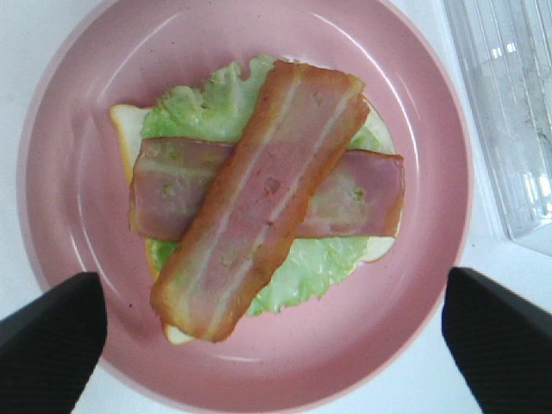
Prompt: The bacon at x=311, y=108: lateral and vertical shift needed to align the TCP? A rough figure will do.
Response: 2 centimetres to the right and 4 centimetres up in the gripper's own frame.

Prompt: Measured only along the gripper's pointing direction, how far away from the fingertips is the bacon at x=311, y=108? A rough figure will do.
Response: The bacon at x=311, y=108 is 8 centimetres ahead.

